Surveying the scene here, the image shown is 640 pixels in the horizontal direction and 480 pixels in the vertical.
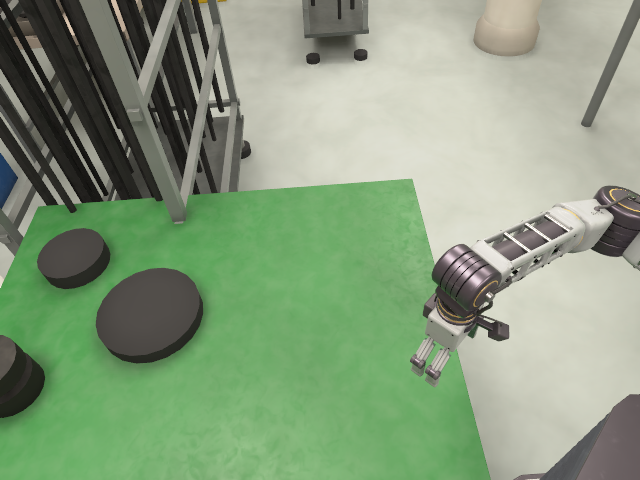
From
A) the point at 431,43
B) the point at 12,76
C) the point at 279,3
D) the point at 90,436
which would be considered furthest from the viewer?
the point at 279,3

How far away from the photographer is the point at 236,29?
3.933 metres

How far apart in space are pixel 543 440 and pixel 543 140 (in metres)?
1.769

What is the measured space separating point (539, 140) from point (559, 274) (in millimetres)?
985

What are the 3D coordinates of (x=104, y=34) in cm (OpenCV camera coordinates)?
(-45.6, -43.5, 102.0)

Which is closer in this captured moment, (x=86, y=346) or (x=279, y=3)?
(x=86, y=346)

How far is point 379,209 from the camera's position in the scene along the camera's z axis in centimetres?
145.1

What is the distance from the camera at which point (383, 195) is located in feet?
4.885

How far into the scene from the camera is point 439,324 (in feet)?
2.454

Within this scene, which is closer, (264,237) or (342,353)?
(342,353)

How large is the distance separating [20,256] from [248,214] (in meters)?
0.671

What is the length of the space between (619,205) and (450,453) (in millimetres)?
580

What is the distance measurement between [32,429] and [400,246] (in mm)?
995

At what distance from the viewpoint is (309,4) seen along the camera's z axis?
3639 millimetres

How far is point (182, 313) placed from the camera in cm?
117.4

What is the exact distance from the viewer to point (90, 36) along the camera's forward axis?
111.7 cm

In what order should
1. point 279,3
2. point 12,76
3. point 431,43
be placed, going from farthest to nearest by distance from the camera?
point 279,3 → point 431,43 → point 12,76

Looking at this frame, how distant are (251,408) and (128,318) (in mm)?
369

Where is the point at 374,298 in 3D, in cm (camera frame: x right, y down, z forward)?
(14.1, 15.1, 124.6)

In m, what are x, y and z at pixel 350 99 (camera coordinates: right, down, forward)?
(0.203, -0.933, 3.197)

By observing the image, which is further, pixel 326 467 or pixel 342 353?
pixel 342 353

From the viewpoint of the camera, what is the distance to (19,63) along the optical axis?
147.0cm

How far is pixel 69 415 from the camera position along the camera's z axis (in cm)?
108.6
